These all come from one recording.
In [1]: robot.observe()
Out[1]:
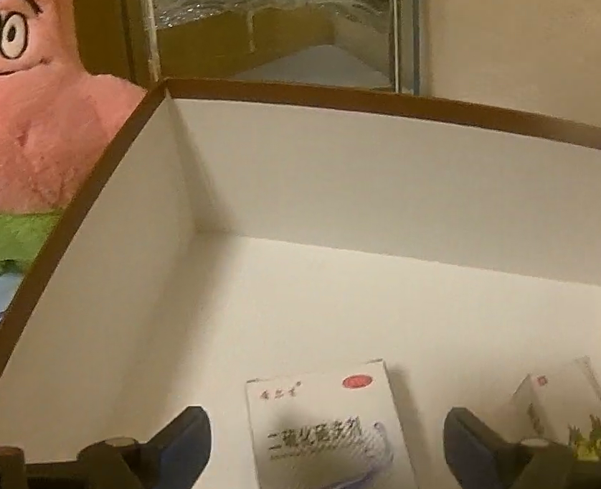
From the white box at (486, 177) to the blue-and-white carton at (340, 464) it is 159 millimeters.
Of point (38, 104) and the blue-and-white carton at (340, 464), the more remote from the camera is point (38, 104).
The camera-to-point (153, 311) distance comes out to 282 millimeters.
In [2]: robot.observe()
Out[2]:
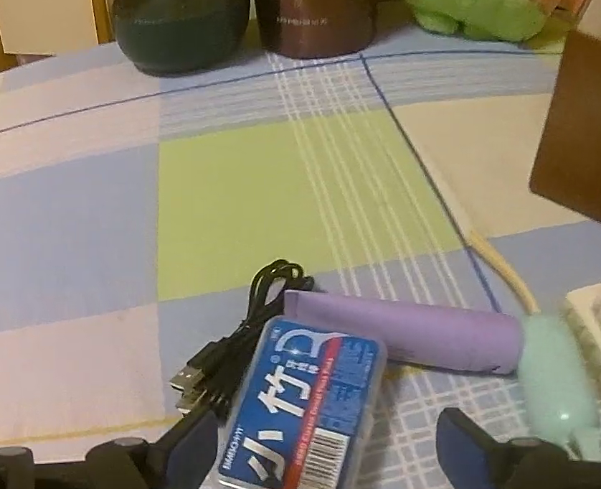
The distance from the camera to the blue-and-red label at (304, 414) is 201 millimeters.
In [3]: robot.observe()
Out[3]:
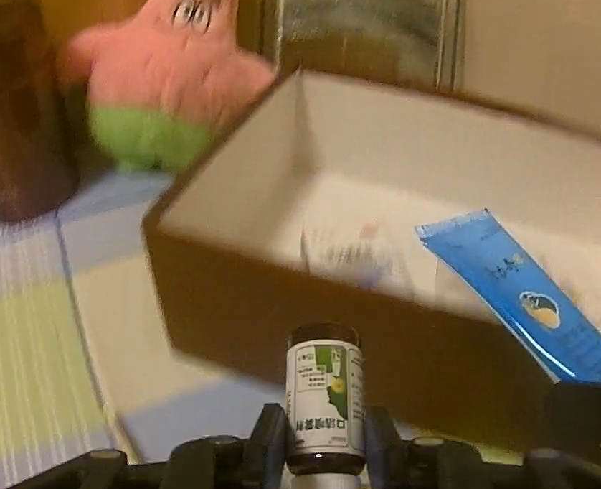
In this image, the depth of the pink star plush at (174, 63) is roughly 432 millimeters.
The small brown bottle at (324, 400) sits 141 millimeters from the camera.
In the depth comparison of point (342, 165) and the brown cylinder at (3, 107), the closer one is the brown cylinder at (3, 107).
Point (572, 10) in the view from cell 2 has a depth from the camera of 435 millimeters.
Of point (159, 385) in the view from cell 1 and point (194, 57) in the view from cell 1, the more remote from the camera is point (194, 57) in the view from cell 1.
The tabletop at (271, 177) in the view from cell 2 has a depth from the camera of 347 millimeters.
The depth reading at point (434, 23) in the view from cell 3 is 544 millimeters.
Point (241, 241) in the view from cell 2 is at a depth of 310 millimeters.
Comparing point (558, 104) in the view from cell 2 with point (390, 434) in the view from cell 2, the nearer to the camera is point (390, 434) in the view from cell 2.
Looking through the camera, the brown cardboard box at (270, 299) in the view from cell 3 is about 278 millimeters away.
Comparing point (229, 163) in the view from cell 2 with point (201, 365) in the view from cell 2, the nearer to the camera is point (201, 365) in the view from cell 2.
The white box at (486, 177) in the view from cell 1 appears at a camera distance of 263 millimeters.
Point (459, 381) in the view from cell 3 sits 266 millimeters from the camera.
